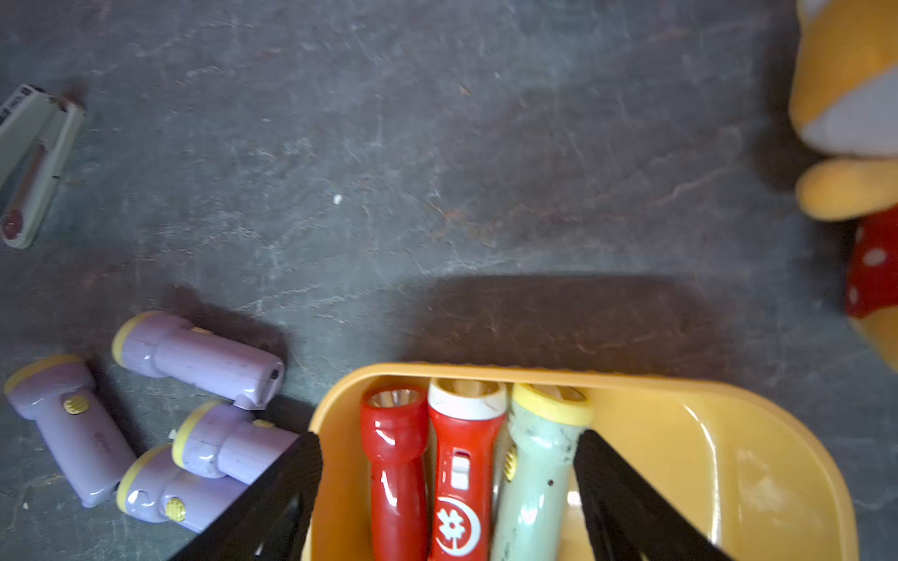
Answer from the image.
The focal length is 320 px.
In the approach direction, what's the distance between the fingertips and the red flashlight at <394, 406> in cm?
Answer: 8
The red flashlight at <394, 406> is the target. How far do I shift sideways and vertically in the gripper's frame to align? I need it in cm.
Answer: 3 to the left / 6 down
